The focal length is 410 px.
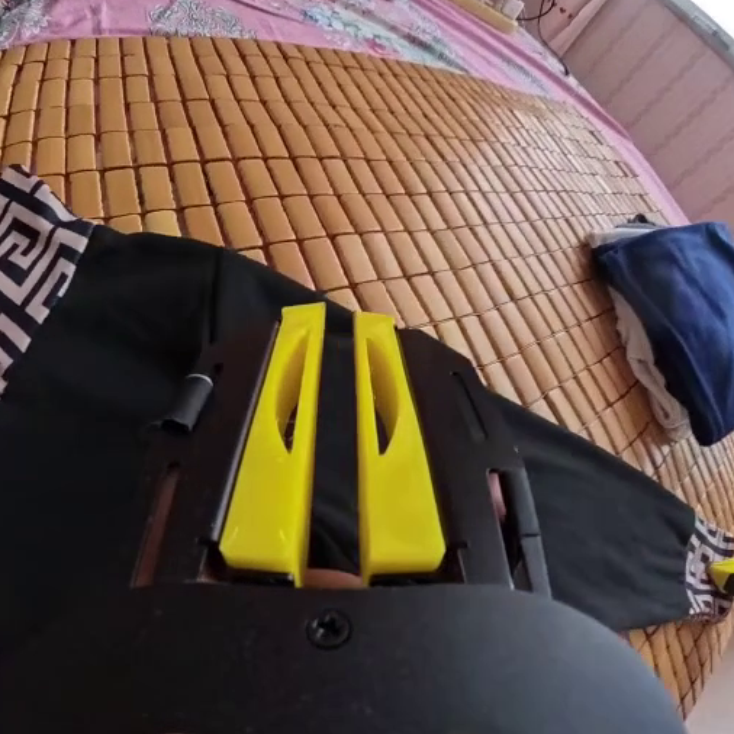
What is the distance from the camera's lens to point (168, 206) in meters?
0.257

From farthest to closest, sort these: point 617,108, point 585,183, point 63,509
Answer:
1. point 617,108
2. point 585,183
3. point 63,509

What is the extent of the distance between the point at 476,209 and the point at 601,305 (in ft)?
0.622

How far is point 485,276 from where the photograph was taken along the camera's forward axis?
367 millimetres

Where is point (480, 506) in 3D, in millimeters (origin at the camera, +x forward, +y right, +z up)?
(74, 21, -27)

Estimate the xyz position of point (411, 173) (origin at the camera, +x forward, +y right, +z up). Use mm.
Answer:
(382, 47, 194)

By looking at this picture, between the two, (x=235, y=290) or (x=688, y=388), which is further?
(x=688, y=388)

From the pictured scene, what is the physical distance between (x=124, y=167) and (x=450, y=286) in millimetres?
284

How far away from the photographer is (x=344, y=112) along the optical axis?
381 millimetres

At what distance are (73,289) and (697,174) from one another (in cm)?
174.9

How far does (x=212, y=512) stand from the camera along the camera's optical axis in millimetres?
69

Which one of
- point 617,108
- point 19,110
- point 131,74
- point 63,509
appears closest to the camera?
point 63,509

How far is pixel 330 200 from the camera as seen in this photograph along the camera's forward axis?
12.66 inches

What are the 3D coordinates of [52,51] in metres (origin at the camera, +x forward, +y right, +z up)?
(0.253, -0.321, 0.309)

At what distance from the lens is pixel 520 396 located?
0.329 metres

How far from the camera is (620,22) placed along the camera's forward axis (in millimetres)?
1046

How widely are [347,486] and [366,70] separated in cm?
49.7

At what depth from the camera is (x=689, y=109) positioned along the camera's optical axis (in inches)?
39.93

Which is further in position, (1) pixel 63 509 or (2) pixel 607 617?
(2) pixel 607 617

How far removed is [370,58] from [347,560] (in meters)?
0.579

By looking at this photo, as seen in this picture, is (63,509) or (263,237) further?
(263,237)

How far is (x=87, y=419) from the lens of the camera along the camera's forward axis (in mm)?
185

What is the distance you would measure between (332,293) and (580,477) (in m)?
0.251
